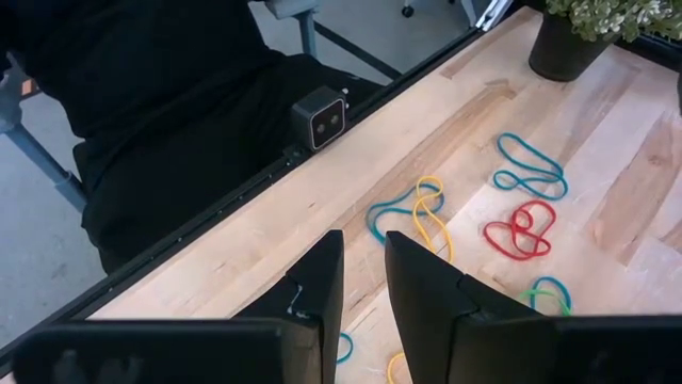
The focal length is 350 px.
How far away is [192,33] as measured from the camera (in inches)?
21.48

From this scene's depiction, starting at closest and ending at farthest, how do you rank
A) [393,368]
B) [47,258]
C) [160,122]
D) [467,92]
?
1. [393,368]
2. [467,92]
3. [160,122]
4. [47,258]

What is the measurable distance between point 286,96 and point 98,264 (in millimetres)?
827

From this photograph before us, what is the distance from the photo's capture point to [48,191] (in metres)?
1.134

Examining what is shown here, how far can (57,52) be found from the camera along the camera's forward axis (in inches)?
18.65

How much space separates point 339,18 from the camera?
1.750 metres

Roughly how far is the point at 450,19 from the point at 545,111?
5.316 feet

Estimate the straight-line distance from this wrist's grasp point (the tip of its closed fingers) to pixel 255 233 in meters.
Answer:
0.211

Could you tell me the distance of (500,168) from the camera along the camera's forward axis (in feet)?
1.146

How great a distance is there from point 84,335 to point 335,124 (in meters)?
0.316

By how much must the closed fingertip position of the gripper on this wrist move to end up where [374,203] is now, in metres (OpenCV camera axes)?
(0.022, -0.006, 0.213)

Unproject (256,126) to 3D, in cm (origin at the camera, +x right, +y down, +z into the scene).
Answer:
(-13.6, -10.4, 57.2)

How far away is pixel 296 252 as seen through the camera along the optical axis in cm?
29.3

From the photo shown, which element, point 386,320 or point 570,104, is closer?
point 386,320

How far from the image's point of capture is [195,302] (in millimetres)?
267

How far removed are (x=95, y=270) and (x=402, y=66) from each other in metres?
1.368

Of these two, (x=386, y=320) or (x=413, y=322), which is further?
(x=386, y=320)

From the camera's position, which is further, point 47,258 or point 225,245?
point 47,258

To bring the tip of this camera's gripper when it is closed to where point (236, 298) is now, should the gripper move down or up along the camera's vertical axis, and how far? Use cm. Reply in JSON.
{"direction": "down", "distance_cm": 6.6}

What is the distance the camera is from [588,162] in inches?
14.07

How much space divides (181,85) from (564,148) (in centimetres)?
53.9

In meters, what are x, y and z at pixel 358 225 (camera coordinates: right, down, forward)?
(0.017, 0.032, 0.309)

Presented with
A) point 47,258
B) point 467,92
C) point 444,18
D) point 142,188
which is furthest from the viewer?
point 444,18

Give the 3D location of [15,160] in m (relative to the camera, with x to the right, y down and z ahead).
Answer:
(-1.129, -0.102, 1.198)

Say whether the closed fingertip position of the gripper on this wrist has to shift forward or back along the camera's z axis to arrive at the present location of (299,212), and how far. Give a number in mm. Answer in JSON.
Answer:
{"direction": "forward", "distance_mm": 205}

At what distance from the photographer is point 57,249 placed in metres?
1.023

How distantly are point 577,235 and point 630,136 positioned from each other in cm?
16.6
